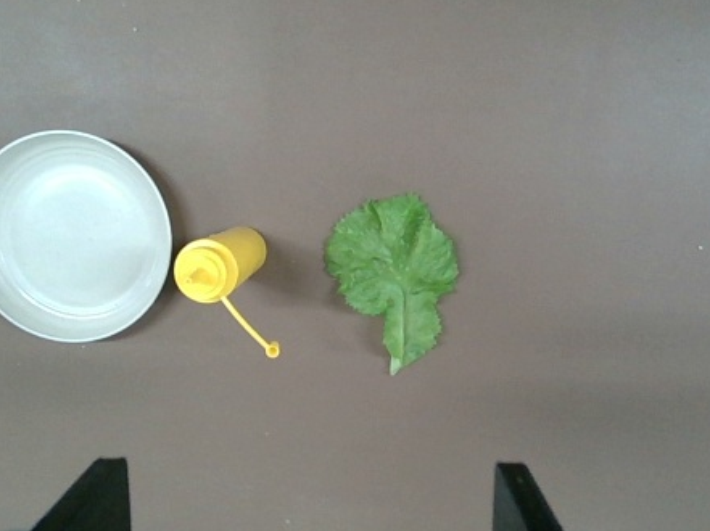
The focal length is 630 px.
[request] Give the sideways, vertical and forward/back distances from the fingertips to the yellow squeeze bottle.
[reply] 8.5 cm left; 1.8 cm up; 28.9 cm forward.
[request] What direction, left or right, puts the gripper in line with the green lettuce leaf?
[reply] Right.
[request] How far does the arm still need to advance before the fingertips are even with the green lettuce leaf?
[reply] 41.8 cm.
